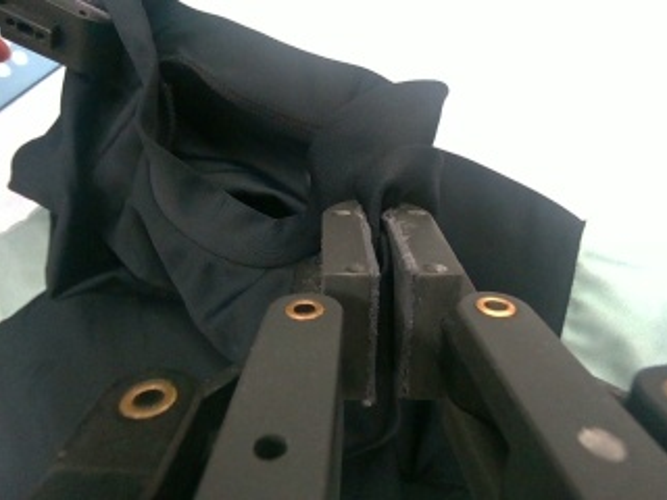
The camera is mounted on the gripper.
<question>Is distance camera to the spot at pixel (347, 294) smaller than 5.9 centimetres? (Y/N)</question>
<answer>N</answer>
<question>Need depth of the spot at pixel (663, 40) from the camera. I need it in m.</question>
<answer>About 0.245 metres</answer>
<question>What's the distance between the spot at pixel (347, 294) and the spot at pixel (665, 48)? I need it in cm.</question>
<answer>About 26.4 centimetres</answer>
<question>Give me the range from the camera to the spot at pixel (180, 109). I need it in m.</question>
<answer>About 0.186 metres</answer>
